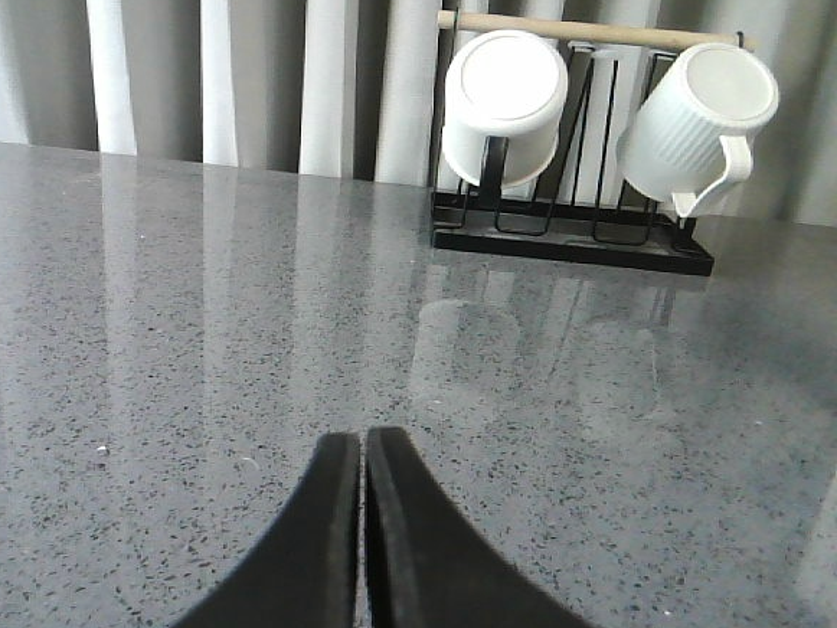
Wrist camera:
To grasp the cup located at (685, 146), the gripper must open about 3 inches.
